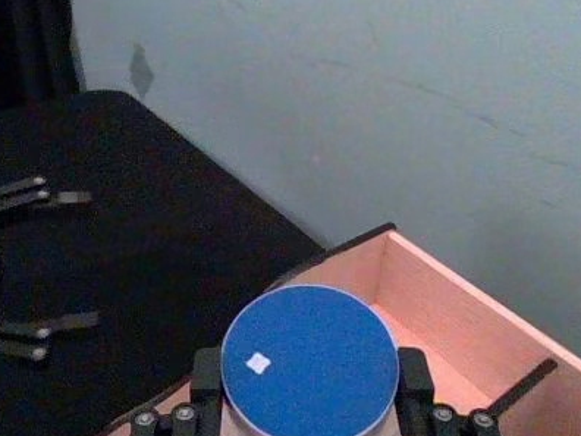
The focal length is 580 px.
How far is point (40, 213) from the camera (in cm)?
33.3
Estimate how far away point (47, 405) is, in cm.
37.9
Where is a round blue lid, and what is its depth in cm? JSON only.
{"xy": [307, 353], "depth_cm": 15.2}
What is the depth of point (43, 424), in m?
0.366
